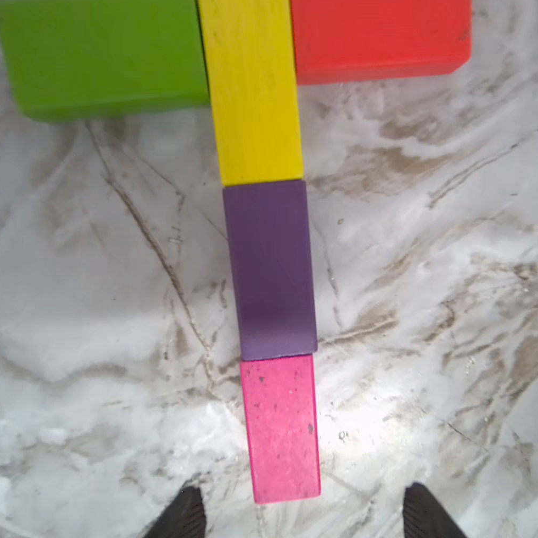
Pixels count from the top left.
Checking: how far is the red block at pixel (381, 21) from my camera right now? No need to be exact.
Roughly 5 in
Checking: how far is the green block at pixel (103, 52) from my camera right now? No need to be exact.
Roughly 4 in
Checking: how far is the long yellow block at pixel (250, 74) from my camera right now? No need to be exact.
Roughly 5 in
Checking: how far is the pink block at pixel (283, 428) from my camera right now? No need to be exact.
Roughly 6 in
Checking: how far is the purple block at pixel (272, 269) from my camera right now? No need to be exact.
Roughly 5 in
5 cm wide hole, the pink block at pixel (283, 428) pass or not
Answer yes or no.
Yes
